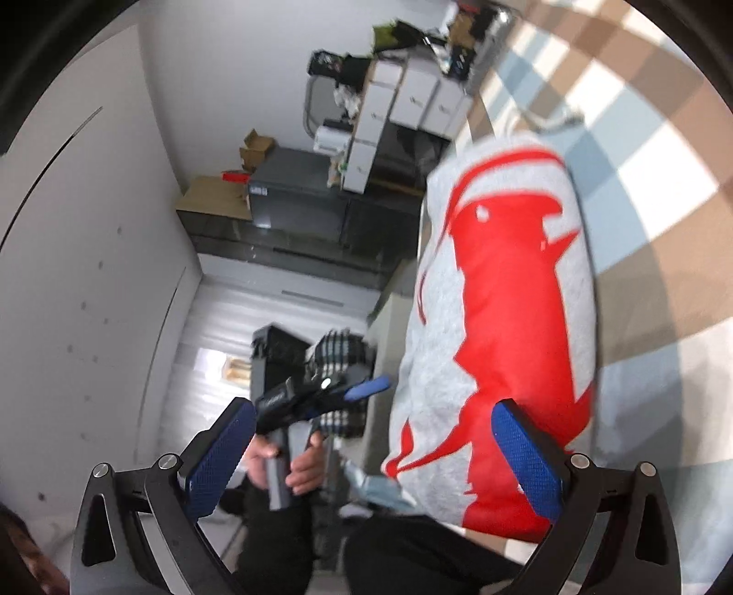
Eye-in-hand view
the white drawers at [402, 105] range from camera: 112.9 cm.
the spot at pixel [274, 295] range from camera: 336.3 cm.
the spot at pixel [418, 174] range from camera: 164.0 cm.
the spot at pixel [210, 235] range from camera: 238.2 cm.
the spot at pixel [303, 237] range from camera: 233.8 cm.
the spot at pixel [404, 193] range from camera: 183.9 cm.
